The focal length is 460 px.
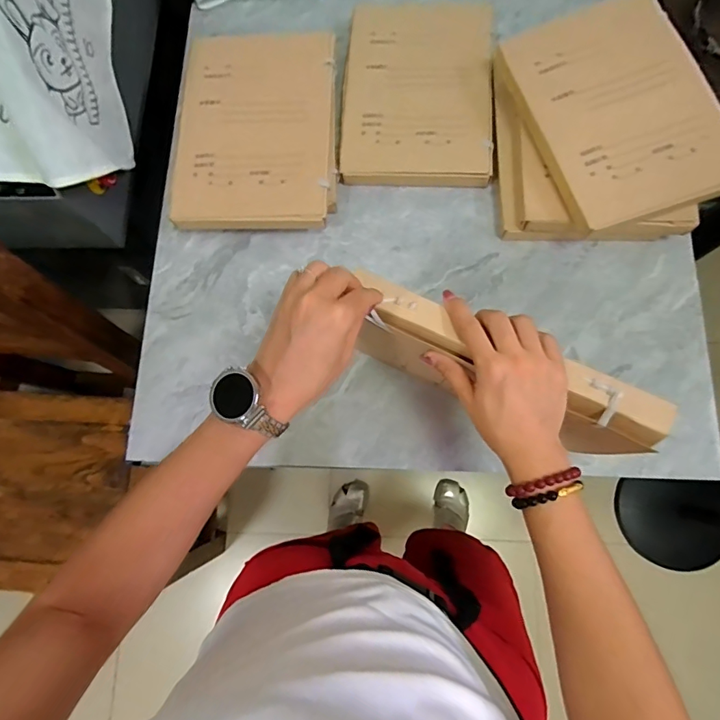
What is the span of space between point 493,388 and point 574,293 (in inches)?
14.59

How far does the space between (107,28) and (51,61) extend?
149 millimetres

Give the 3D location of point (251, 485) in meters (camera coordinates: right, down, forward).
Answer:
(-0.334, 0.386, 1.411)

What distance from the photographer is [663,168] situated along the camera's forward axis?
583 mm

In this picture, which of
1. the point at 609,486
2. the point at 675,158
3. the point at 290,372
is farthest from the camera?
the point at 609,486

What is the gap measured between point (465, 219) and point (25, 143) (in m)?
0.602

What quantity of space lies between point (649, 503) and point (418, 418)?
111.5cm

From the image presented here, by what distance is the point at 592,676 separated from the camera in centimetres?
31.9

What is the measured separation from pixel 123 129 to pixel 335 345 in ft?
2.072

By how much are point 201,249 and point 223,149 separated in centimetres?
15.2

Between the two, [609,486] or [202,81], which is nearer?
[202,81]

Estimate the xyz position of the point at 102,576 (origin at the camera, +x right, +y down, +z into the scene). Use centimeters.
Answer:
(-18.9, 15.9, 33.7)

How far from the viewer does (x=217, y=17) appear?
0.805 m

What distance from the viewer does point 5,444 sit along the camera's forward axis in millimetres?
1022

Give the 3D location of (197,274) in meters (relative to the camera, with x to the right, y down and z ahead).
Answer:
(-0.252, -0.133, 0.710)

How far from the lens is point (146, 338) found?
2.266ft

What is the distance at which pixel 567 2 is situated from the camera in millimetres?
768

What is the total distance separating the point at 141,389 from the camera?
26.46 inches

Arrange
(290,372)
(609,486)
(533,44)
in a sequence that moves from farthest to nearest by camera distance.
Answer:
(609,486), (533,44), (290,372)

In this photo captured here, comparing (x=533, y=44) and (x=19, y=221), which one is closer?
(x=533, y=44)

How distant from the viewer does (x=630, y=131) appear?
60.2cm

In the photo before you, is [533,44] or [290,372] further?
[533,44]

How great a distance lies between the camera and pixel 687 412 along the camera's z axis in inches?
24.23
